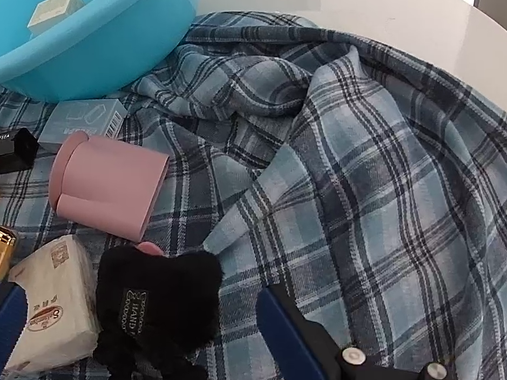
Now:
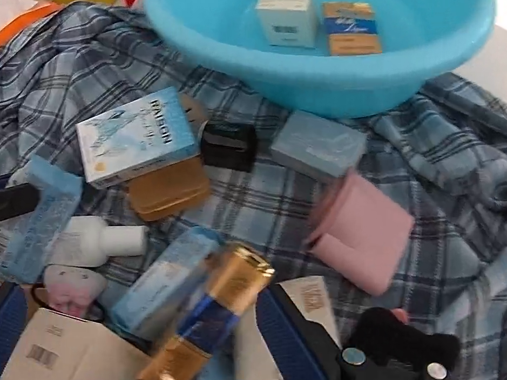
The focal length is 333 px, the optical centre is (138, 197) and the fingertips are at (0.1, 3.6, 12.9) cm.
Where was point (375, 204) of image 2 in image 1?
[115, 155]
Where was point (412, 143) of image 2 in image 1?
[173, 90]
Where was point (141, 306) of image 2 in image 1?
out of view
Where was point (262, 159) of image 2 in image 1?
[40, 154]
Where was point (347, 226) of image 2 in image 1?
[84, 182]
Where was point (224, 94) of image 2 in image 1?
[17, 111]
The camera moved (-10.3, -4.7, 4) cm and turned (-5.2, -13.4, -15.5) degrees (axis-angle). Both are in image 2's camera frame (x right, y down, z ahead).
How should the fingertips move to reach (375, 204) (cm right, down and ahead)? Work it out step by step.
Match in image 1: (115, 155)
Lens distortion: too large to triangulate
Depth by eye ~ 16.7 cm
Right of the camera ~ 14.6 cm
Down from the camera ~ 0.5 cm
Offset = (right, down, depth) - fingertips = (14.6, 0.5, 16.7) - (0.1, 3.6, 12.9) = (14.5, -3.1, 3.8) cm
Between the fingers? no
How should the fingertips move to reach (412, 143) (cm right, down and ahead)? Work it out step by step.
Match in image 1: (173, 90)
Lens distortion: too large to triangulate
Depth by eye ~ 19.1 cm
Right of the camera ~ 21.3 cm
Down from the camera ~ -4.2 cm
Offset = (right, down, depth) - fingertips = (21.3, -4.2, 19.1) - (0.1, 3.6, 12.9) = (21.2, -7.8, 6.2) cm
Between the fingers? no
